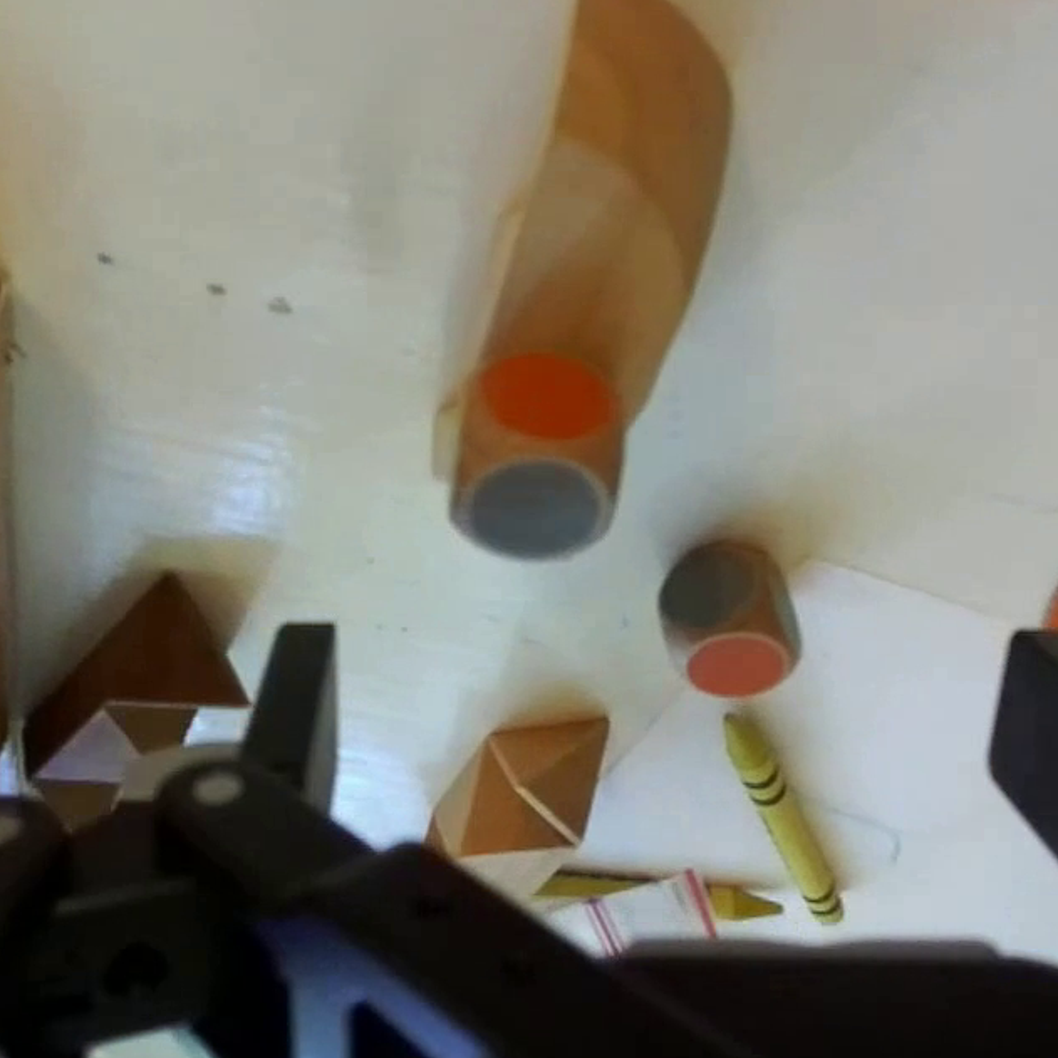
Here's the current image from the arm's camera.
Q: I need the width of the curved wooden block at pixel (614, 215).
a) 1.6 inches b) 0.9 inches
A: b) 0.9 inches
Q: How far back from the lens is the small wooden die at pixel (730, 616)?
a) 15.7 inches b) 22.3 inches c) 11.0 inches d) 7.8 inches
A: d) 7.8 inches
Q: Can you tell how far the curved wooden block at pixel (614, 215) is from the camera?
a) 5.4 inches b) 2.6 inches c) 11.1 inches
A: a) 5.4 inches
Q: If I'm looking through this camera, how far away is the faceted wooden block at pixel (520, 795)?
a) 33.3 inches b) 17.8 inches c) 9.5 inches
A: c) 9.5 inches
